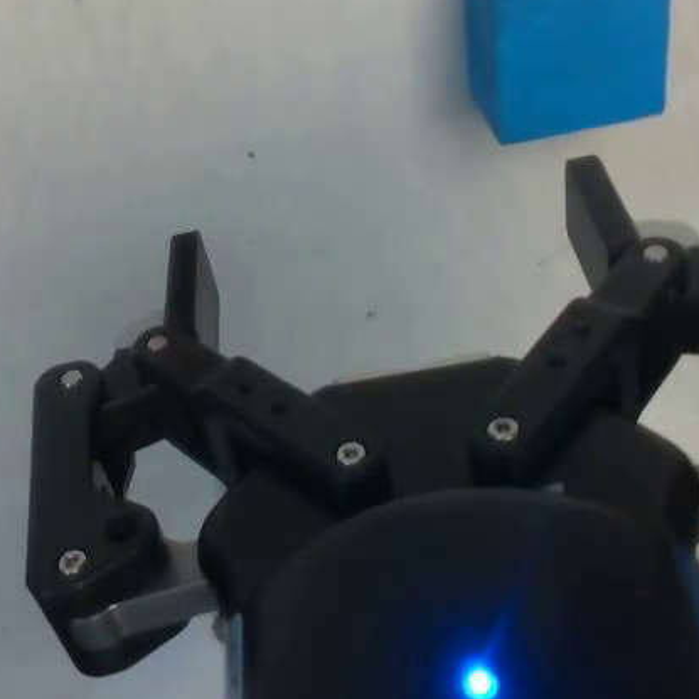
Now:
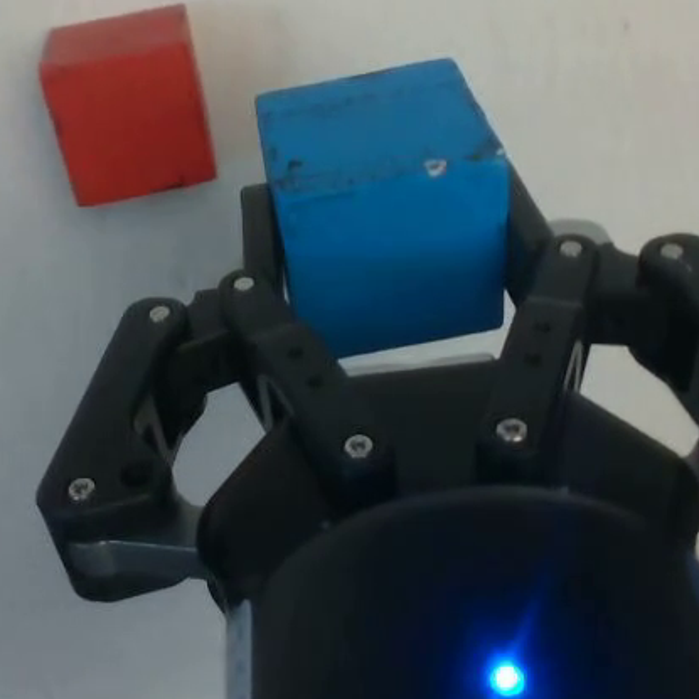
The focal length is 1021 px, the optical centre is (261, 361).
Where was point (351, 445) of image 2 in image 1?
moved
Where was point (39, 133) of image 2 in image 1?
out of view
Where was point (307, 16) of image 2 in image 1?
out of view
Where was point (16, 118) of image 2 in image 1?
out of view
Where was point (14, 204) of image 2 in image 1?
out of view
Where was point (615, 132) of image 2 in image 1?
out of view
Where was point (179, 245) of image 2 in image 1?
out of view
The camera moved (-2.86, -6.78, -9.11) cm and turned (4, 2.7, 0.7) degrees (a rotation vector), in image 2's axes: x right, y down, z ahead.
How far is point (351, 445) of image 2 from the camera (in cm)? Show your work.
Same point in image 1: it moved, so can't triangulate
Depth by eye ≈ 14.0 cm
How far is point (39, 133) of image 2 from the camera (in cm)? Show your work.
Same point in image 1: out of view, so can't triangulate
Depth by eye ≈ 38.8 cm
